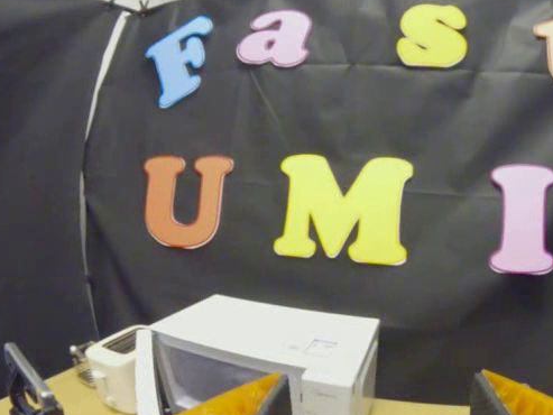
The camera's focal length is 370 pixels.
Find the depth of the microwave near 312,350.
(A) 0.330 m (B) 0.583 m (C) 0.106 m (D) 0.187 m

B

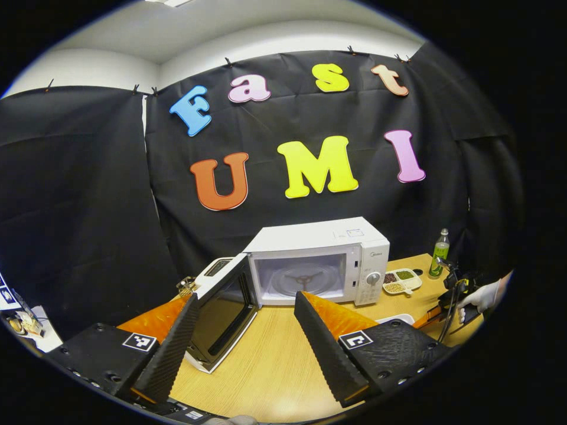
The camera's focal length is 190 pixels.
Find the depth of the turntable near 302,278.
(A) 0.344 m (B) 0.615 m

B

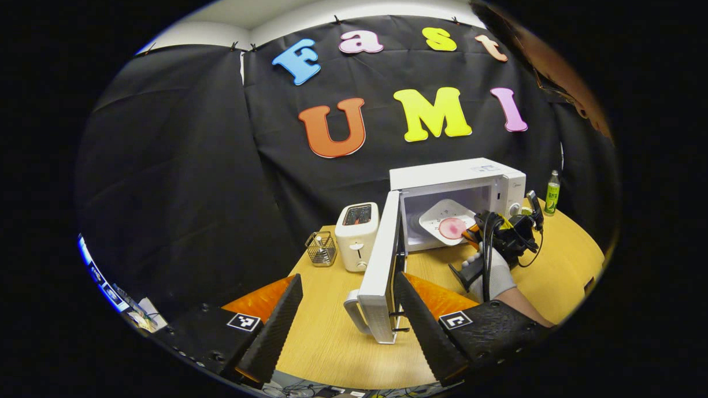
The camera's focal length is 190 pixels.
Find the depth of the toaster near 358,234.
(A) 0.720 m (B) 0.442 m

B

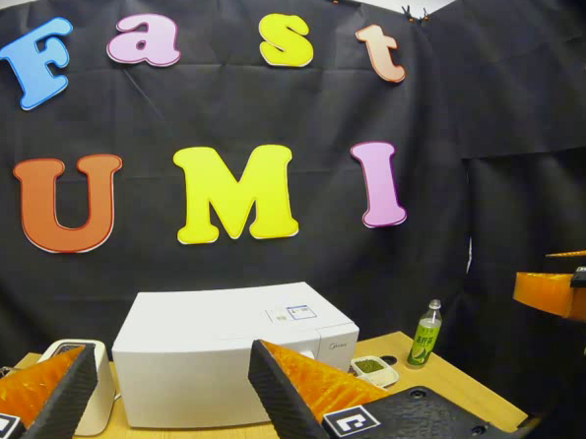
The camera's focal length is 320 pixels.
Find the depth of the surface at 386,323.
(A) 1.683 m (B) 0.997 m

B

